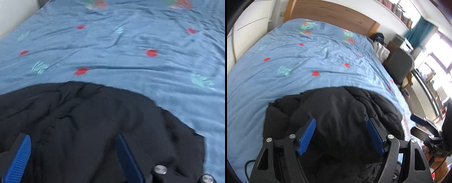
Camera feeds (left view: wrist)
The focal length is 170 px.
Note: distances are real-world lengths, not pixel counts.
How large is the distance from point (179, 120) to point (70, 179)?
0.234 metres

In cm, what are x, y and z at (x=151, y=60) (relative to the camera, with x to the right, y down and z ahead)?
(12.8, -9.8, 55.1)

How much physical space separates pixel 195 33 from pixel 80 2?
783 mm

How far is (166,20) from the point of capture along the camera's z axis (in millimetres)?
775

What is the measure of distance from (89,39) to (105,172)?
59.4 centimetres

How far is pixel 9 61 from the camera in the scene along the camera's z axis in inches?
25.01

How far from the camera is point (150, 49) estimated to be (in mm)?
602

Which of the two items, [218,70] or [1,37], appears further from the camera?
[1,37]

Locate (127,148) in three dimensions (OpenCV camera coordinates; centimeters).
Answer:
(1.0, 3.4, 10.0)

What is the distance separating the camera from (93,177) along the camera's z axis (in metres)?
0.178

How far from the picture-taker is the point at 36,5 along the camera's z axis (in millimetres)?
1407

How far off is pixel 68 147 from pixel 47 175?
0.044 meters

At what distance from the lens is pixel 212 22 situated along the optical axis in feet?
2.523

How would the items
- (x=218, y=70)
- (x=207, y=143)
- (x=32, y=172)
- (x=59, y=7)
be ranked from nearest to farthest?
(x=32, y=172)
(x=207, y=143)
(x=218, y=70)
(x=59, y=7)

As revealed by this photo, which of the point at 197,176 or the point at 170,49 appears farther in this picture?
the point at 170,49

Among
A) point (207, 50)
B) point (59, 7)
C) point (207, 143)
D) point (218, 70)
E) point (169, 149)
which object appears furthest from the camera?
point (59, 7)

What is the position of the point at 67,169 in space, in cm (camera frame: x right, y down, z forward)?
(-4.8, 9.0, 18.0)

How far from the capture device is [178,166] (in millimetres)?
222

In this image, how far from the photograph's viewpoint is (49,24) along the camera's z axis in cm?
88.0

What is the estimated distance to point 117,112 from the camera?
0.235m

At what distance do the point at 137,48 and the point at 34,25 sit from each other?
26.80 inches

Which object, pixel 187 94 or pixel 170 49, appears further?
pixel 170 49

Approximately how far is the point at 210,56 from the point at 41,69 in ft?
2.000
